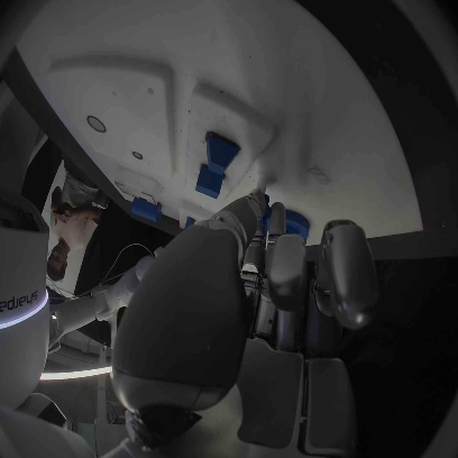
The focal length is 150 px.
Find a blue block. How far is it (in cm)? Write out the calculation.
Position in the image: (221, 152)
Opposite edges: (210, 169), (225, 139)
Apparent size = √((225 - 210)² + (169 - 139)²) = 34 px
Physical size ≈ 1.9 cm
Depth = focal length × physical size / apparent size = 150 × 1.9 / 34 = 8.4 cm
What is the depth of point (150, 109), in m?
0.077
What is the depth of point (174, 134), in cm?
10.5
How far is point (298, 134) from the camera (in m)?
0.075
